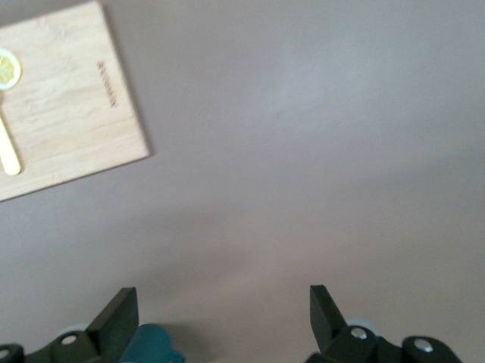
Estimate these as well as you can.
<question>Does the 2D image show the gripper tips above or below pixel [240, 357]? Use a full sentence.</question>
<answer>In the 2D image, the gripper tips are above pixel [240, 357].</answer>
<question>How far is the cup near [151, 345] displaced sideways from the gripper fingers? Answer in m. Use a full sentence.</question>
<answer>The off-center distance of the cup near [151, 345] from the gripper centerline is 0.129 metres to the left.</answer>
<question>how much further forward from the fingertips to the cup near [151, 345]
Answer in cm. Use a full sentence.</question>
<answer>Looking down the gripper's axis, the fingertips are behind the cup near [151, 345] by 26.2 centimetres.</answer>
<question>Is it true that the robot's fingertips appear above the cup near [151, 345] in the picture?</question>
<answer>Yes.</answer>
